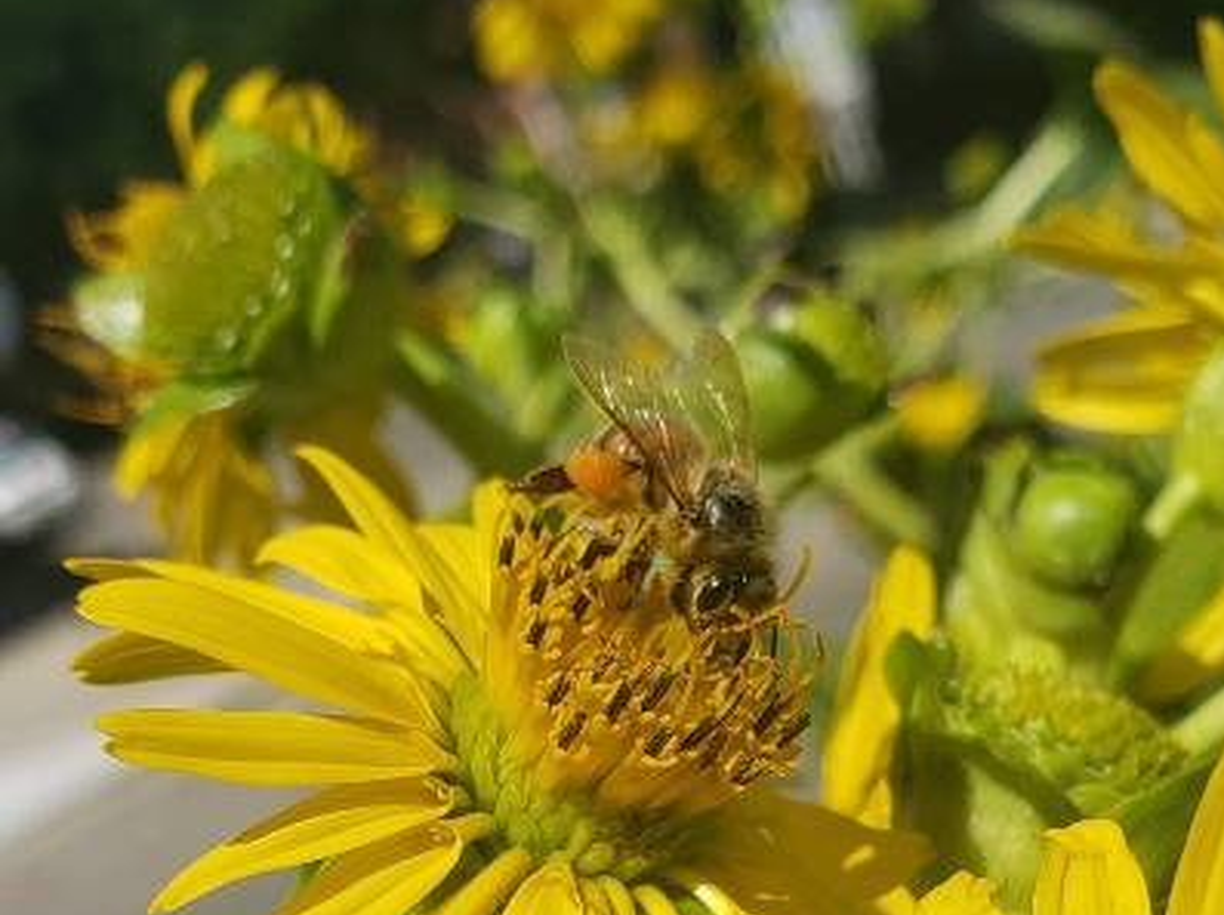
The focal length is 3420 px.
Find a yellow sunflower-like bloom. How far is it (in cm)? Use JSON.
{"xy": [482, 787], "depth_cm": 23.5}
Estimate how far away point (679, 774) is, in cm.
23.7
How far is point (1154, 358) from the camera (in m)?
0.264
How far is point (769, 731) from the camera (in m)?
0.236
